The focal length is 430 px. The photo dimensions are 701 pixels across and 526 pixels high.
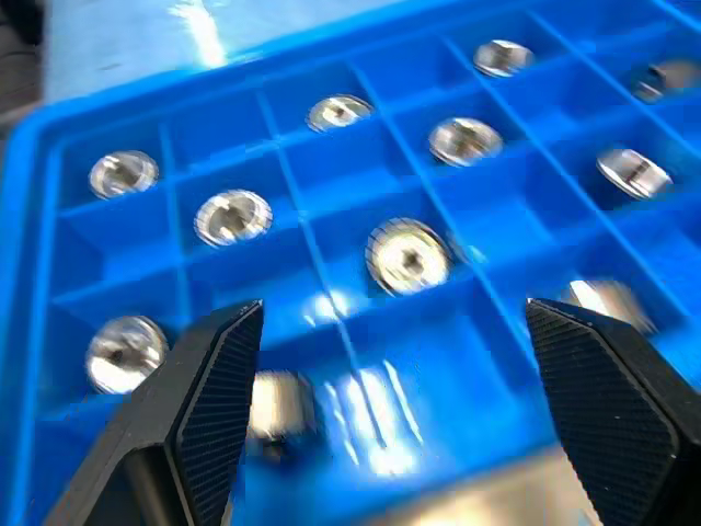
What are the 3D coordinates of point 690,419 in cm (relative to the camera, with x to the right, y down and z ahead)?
(4.9, 2.2, 6.0)

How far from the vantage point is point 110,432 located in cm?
6.2

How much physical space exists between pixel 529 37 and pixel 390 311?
0.559 ft

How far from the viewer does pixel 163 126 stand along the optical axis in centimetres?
20.3

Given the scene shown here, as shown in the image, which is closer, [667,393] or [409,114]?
[667,393]

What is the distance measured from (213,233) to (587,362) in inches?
5.86

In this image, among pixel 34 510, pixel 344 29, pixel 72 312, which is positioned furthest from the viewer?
pixel 344 29

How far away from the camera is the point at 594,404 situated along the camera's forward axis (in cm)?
7.8

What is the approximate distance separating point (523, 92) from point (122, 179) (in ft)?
0.64

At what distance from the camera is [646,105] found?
7.20 inches

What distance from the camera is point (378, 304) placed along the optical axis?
0.485 feet

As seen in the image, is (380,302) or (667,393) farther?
(380,302)

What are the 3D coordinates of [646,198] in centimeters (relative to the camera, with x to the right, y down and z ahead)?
(12.0, -2.5, 16.9)

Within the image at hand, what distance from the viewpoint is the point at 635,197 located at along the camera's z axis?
6.77 inches

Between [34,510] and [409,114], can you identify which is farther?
[409,114]

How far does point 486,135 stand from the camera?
7.78 inches

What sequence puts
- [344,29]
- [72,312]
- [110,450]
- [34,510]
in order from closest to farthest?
1. [110,450]
2. [34,510]
3. [72,312]
4. [344,29]

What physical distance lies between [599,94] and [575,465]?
17.7 cm

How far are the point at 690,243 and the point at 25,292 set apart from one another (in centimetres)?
25.8

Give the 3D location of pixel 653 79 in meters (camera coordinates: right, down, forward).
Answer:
(0.143, -0.085, 0.198)

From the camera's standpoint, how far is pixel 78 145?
19.9cm

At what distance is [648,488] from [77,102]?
9.41 inches

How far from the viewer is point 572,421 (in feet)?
0.28
